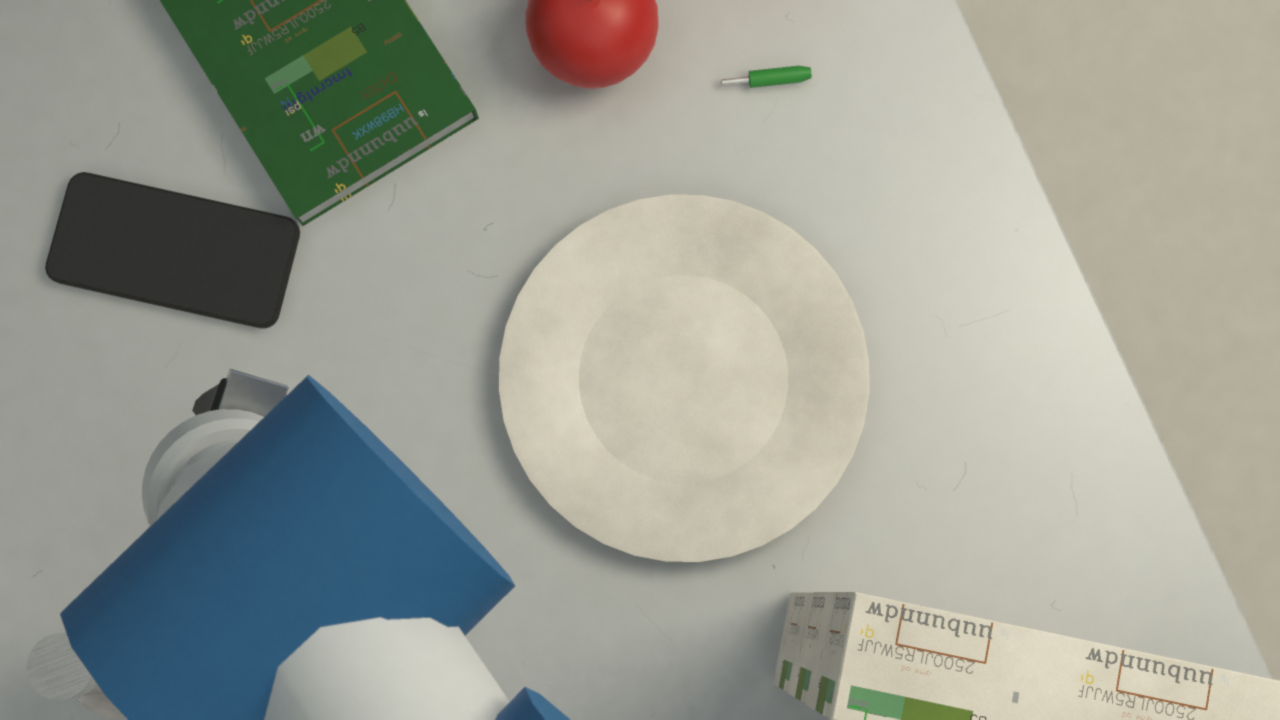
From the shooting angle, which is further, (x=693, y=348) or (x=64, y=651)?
(x=693, y=348)

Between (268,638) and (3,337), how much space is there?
0.618 meters

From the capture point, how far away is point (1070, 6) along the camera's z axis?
170.9 cm

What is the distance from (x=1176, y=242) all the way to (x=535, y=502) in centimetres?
93.4

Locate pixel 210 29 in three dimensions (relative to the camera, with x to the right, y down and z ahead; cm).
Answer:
(-26.3, -20.2, 101.2)

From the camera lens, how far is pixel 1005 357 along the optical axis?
1008 millimetres

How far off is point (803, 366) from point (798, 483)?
71 mm

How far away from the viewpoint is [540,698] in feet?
1.582

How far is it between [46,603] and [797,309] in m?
0.481

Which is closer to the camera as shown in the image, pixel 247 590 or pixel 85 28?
pixel 247 590

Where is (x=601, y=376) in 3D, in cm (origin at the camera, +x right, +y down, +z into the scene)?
(-2.3, 1.0, 100.1)

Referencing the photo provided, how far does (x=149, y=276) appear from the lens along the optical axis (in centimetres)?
100.4

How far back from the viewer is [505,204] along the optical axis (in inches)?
40.15

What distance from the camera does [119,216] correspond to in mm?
1009

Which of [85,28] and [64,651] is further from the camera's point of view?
[85,28]

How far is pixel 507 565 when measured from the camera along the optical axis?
989 mm

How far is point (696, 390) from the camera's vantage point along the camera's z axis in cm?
100.0

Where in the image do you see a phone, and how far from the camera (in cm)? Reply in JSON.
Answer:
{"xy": [173, 250], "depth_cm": 100.6}

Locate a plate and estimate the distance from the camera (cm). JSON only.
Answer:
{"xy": [684, 378], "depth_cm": 100.1}
